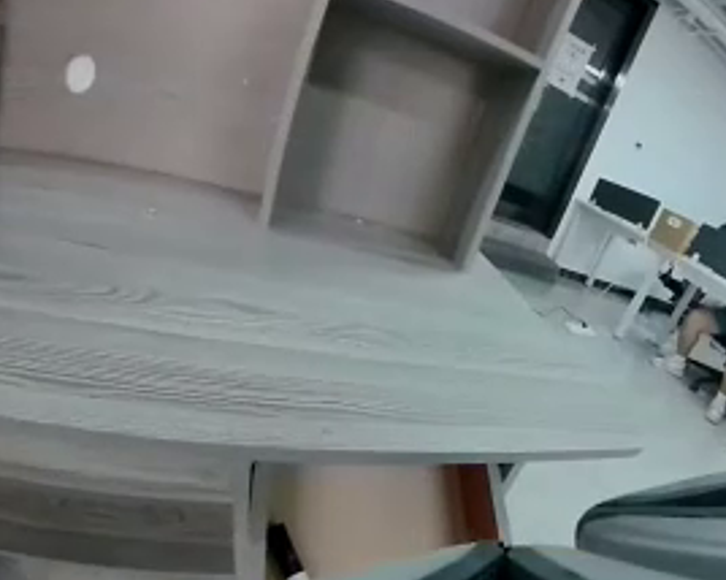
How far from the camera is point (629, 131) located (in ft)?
10.536

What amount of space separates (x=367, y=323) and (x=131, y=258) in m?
0.201

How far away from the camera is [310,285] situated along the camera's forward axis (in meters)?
0.376

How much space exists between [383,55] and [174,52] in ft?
0.868

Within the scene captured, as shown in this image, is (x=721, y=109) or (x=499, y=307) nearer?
(x=499, y=307)

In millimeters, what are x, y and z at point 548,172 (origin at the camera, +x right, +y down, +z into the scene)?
(1613, -1126, 3418)

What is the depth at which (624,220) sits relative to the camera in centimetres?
268.5

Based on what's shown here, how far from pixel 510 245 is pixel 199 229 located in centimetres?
308.3

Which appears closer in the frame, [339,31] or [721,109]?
[339,31]

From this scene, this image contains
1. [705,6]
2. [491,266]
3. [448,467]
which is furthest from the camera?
[705,6]

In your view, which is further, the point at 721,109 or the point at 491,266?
the point at 721,109

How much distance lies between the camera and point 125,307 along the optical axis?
282mm

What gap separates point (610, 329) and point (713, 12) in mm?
3074

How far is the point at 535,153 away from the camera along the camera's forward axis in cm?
336.4

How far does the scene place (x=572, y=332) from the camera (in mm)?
2352

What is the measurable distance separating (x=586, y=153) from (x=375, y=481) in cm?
382.1

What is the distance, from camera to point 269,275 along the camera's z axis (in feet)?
1.235

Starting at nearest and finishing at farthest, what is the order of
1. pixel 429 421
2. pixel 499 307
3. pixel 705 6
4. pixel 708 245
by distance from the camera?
pixel 429 421 → pixel 499 307 → pixel 708 245 → pixel 705 6

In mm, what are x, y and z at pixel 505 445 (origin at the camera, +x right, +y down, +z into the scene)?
(86, 99, 235)

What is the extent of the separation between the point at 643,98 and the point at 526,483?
3768 mm

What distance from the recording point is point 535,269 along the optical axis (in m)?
3.155

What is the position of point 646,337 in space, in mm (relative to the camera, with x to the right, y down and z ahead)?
(2190, 332, 2660)

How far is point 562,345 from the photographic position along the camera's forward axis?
15.41 inches
